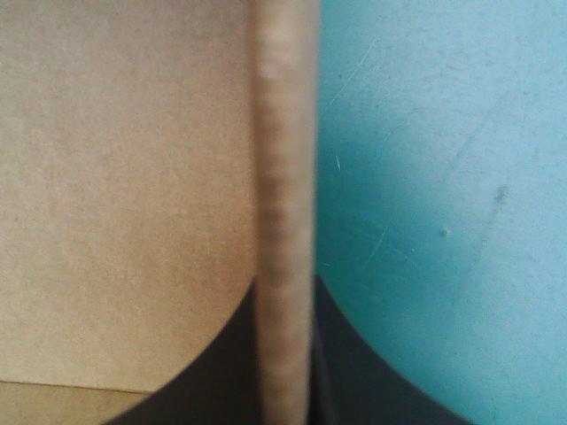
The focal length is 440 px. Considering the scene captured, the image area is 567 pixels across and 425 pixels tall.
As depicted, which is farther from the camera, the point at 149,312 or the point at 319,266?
the point at 319,266

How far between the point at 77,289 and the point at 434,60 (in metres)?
0.231

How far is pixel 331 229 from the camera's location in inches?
11.15

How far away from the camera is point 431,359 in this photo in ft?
0.854

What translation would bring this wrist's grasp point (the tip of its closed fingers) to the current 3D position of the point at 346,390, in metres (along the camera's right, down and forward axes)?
(0.009, -0.001, -0.054)

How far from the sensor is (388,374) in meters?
0.075

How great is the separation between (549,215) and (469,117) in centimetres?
7.0

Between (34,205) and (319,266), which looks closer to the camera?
(34,205)

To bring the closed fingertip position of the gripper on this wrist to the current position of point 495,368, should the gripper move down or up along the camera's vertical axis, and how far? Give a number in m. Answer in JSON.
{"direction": "down", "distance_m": 0.068}

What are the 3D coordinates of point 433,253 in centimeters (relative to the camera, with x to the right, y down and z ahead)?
(9.1, 3.7, 26.4)

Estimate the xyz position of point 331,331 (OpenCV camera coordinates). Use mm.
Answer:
(10, 28, 89)

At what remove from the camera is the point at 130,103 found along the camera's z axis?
0.150m

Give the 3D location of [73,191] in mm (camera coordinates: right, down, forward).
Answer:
(-74, 0, 157)

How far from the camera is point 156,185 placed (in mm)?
154

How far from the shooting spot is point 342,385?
70 millimetres

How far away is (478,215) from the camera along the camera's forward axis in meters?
0.257

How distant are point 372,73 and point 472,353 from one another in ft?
0.587

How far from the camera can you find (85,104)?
0.495 ft

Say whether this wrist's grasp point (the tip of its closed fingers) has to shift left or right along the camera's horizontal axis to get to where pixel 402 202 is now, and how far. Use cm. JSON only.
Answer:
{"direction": "right", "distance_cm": 7.3}

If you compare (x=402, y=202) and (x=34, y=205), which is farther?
(x=402, y=202)

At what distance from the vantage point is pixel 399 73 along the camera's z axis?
0.905ft

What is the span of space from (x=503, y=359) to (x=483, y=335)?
0.052 feet

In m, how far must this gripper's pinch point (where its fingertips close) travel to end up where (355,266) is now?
0.162

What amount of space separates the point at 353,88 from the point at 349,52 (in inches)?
0.94

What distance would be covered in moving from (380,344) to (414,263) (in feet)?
0.178
